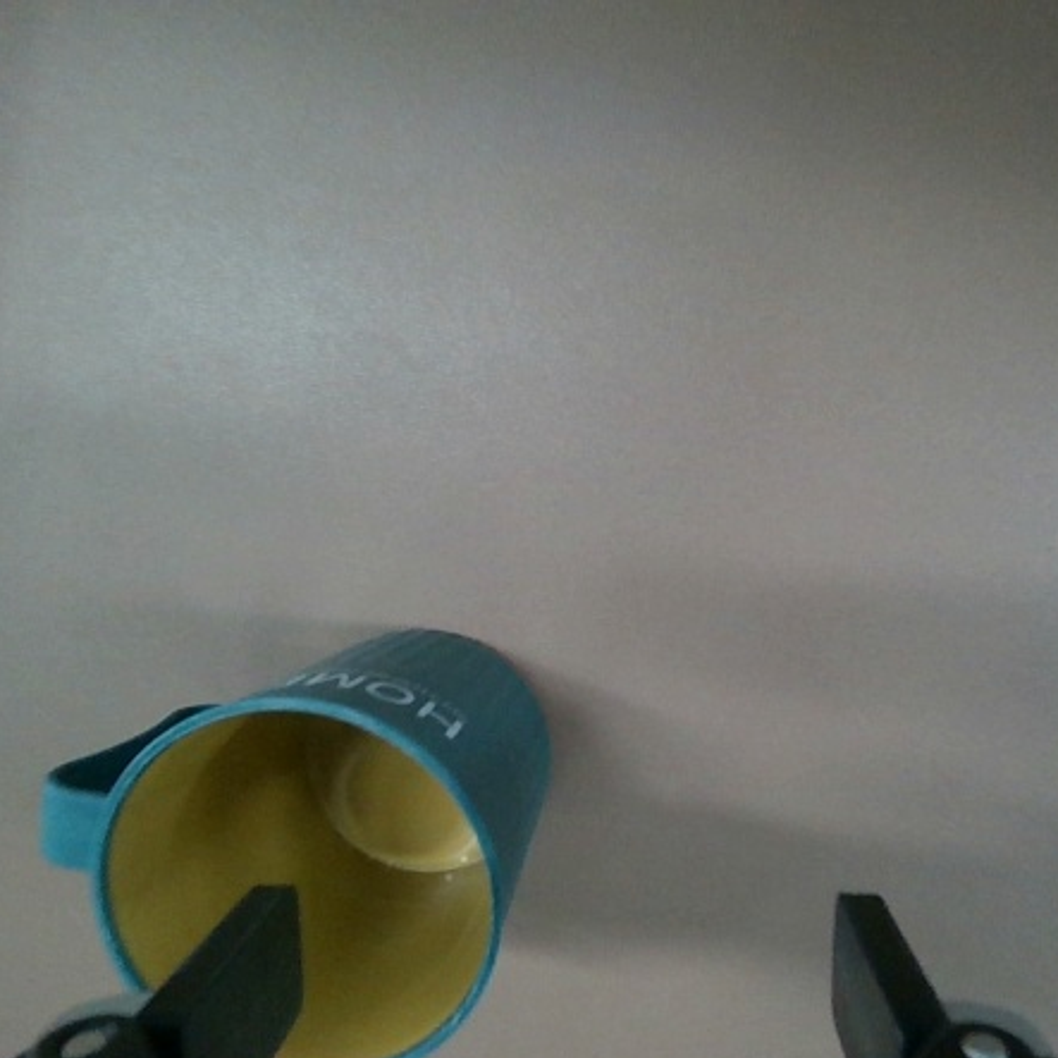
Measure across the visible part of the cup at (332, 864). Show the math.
Real size ≈ 8.1 cm
Opposite edges: (251, 694), (423, 1054)
Size in pixels = sqrt((423 - 251)^2 + (1054 - 694)^2) = 399 px
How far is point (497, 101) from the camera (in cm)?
25.3
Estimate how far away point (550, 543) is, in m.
0.267
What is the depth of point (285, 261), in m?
0.261
